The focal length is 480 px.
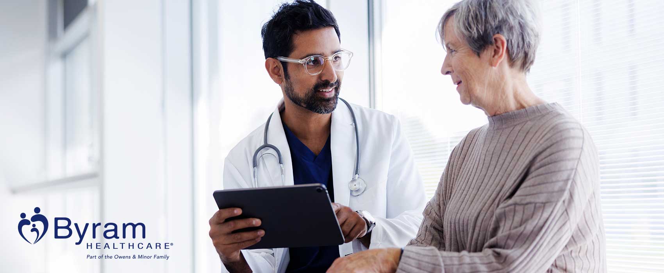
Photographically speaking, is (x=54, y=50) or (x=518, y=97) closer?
(x=518, y=97)

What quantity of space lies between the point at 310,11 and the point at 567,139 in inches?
40.5

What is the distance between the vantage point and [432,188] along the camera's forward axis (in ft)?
6.72

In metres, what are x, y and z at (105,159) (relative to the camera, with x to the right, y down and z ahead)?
(-0.98, 0.10, 2.08)

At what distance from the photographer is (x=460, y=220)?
107 cm

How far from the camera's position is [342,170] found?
5.04 feet

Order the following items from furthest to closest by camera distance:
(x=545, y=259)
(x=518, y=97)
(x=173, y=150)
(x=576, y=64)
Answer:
1. (x=173, y=150)
2. (x=576, y=64)
3. (x=518, y=97)
4. (x=545, y=259)

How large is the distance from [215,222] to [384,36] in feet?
4.84

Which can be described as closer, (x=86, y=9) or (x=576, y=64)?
(x=576, y=64)

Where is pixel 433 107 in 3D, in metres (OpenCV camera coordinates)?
(0.43, -0.12, 2.04)

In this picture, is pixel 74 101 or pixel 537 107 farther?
pixel 74 101

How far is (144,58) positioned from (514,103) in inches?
69.7

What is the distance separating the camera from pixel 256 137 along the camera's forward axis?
1.68 m

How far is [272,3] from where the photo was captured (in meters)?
2.48

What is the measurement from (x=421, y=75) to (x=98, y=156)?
1.49m

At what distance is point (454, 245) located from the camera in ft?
3.62

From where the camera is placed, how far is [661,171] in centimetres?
125

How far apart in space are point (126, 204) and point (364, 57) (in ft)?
4.30

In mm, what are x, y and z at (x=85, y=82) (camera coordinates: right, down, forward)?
(-1275, -280, 2479)

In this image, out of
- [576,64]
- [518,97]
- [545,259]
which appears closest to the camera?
[545,259]

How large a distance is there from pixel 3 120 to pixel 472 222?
7.05ft

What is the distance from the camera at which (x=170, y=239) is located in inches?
89.2

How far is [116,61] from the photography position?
2150mm
